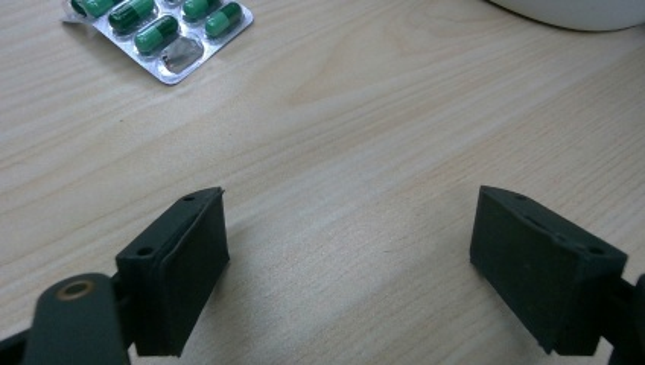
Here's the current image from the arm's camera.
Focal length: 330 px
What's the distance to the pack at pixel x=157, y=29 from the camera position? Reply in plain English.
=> The distance between the lens and the pack at pixel x=157, y=29 is 13.9 cm.
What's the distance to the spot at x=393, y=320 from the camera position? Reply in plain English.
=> The distance between the lens and the spot at x=393, y=320 is 9.7 cm.
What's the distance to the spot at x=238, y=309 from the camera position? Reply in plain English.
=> The distance between the lens and the spot at x=238, y=309 is 9.8 cm.
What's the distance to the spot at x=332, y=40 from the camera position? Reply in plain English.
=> The distance between the lens and the spot at x=332, y=40 is 15.6 cm.
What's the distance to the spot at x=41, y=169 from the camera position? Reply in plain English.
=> The distance between the lens and the spot at x=41, y=169 is 12.0 cm.
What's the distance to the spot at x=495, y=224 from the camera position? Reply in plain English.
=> The distance between the lens and the spot at x=495, y=224 is 8.1 cm.
